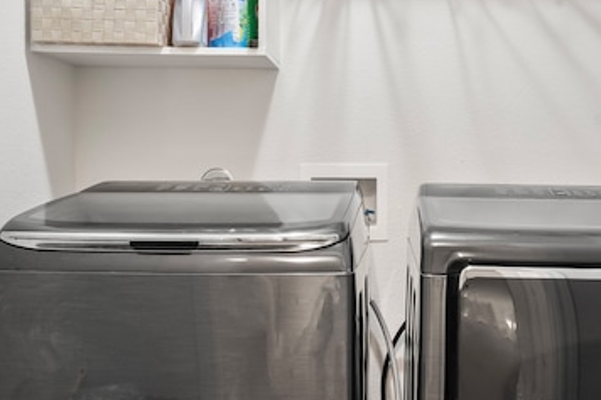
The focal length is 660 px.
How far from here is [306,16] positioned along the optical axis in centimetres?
155

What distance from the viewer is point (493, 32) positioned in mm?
1506

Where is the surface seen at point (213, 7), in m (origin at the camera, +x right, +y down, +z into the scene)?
(-0.18, -0.40, 1.39)

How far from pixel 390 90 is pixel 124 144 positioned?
0.65 metres

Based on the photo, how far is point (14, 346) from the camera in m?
0.98

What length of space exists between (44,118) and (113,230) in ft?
1.88

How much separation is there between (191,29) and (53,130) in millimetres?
408

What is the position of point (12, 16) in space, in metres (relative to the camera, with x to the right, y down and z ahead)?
(-0.53, -0.34, 1.29)

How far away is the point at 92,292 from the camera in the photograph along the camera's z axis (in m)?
0.97

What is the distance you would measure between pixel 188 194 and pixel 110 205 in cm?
14

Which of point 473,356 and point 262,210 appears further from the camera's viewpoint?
point 262,210

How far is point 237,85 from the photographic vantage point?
5.19ft

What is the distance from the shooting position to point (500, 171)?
153 centimetres

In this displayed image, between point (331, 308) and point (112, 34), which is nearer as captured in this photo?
point (331, 308)

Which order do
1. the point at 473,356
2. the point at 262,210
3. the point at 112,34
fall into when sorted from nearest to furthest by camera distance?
the point at 473,356
the point at 262,210
the point at 112,34

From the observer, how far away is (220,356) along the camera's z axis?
3.10 ft

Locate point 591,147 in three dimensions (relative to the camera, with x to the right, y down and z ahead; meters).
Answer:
(0.69, -0.12, 1.50)

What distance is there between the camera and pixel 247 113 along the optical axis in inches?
62.3

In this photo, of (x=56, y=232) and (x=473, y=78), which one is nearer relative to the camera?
(x=56, y=232)

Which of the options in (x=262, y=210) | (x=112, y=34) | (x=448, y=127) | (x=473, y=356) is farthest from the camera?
(x=448, y=127)

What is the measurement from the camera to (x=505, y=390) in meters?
0.89

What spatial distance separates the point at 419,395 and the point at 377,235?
65cm

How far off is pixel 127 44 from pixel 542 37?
0.92 metres
